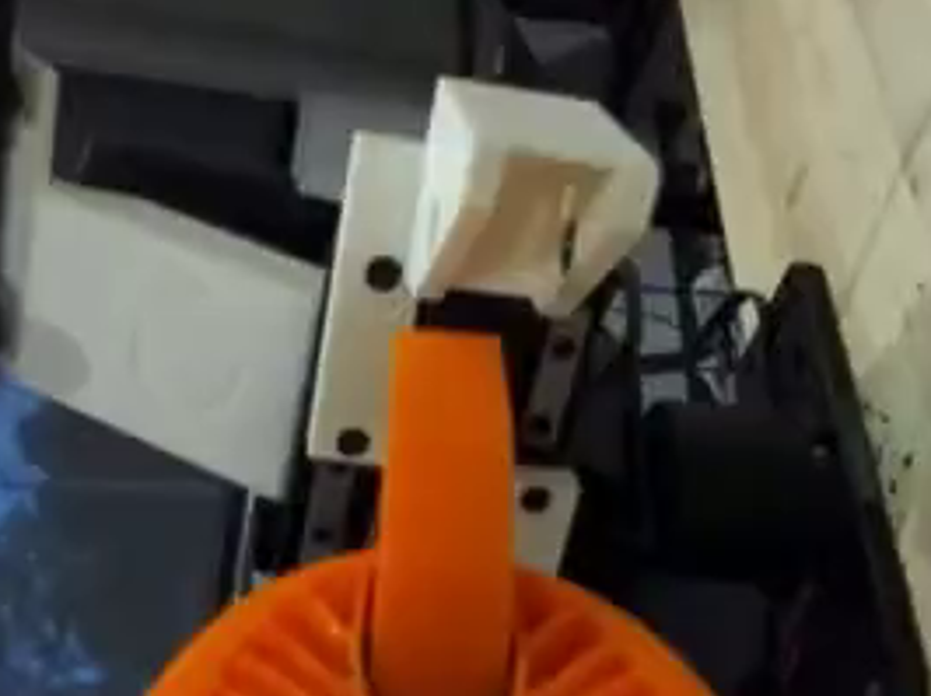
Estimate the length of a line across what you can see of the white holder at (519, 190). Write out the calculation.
Actual size ≈ 3.9 cm
Opposite edges: (520, 297), (551, 96)
Size in pixels = √((551 − 520)² + (297 − 96)²) = 203 px
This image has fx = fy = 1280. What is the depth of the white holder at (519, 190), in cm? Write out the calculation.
Distance = focal length × actual size ÷ size in pixels = 1280 × 3.9 ÷ 203 = 24.6 cm
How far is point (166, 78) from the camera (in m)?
2.79
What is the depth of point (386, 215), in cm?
27.9
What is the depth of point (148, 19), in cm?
280.0
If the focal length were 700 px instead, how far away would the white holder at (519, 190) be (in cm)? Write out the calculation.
Distance = focal length × actual size ÷ size in pixels = 700 × 3.9 ÷ 203 = 13.4 cm
